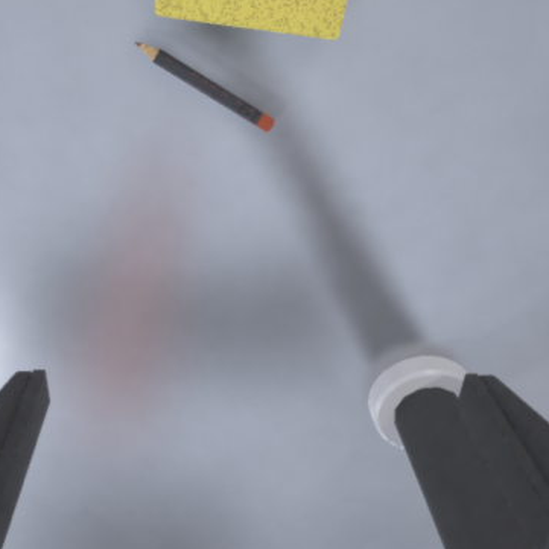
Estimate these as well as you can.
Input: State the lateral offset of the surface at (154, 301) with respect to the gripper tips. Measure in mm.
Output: 48 mm left
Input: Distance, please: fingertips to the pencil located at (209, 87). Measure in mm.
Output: around 293 mm
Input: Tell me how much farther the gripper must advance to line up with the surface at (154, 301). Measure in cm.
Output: around 29.6 cm
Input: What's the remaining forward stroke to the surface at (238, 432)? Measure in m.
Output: around 0.290 m
